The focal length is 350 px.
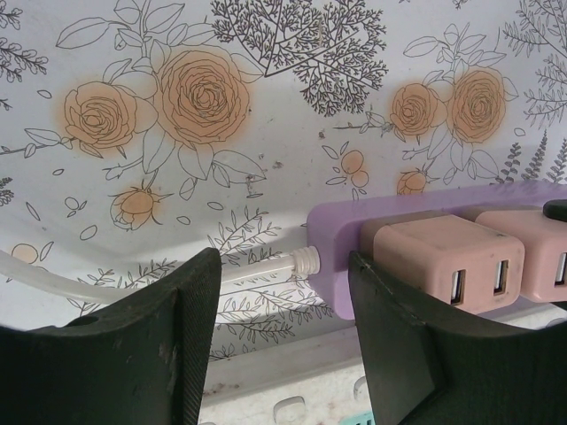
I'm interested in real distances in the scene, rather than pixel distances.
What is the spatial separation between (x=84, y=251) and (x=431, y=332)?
14.1cm

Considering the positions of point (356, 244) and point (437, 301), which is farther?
point (356, 244)

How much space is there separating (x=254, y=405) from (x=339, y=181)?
0.374ft

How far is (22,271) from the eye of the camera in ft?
0.472

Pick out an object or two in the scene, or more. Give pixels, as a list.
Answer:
- white cable (258, 268)

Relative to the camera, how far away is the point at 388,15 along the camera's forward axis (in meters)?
0.163

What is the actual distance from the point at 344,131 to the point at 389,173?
0.115 feet

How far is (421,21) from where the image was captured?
16.8 cm

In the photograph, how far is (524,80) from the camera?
0.638ft

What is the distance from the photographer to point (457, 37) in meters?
0.176

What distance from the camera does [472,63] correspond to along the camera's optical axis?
0.598 feet

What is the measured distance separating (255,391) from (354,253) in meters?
0.079

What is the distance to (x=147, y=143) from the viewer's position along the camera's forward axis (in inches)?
5.76

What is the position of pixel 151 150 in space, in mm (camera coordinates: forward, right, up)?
(147, -55, 27)

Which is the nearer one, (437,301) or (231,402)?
(437,301)

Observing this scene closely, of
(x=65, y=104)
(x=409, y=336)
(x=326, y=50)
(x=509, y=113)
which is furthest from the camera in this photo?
(x=509, y=113)

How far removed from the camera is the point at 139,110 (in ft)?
0.467

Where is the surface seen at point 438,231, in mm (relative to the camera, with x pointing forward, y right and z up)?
(128, 58, -7)
